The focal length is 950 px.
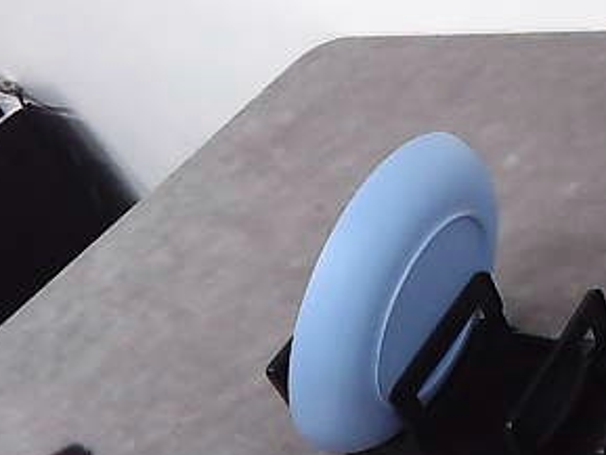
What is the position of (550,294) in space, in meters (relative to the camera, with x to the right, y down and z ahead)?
(0.172, 0.047, 0.644)

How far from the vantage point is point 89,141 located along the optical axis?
1.797 metres

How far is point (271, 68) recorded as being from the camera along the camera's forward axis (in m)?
1.267

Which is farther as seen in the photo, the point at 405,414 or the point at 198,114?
the point at 198,114

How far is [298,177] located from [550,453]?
0.485 meters

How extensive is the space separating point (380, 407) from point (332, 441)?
0.033 m

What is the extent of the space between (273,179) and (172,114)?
1.988 ft

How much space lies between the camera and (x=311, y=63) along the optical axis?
114.5cm

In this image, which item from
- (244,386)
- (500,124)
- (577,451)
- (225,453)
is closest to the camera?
(577,451)

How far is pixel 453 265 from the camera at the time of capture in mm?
544

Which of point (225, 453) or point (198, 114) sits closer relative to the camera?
point (225, 453)

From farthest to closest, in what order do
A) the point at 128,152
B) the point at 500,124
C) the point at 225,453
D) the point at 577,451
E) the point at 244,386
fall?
1. the point at 128,152
2. the point at 500,124
3. the point at 244,386
4. the point at 225,453
5. the point at 577,451

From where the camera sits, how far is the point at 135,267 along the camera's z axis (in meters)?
0.951

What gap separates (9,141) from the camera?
5.908ft

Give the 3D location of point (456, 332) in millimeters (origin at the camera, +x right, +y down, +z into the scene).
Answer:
(93, 64, 570)

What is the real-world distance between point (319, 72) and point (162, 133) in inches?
21.26

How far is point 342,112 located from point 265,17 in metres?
0.248

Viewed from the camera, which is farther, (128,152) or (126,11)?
(128,152)

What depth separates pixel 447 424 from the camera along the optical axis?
22.47 inches

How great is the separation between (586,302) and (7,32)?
140.4 cm

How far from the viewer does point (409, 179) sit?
19.43 inches

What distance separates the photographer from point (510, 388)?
1.884 feet

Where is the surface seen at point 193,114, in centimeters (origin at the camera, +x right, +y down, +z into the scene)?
(-16.4, -17.3, 148.5)
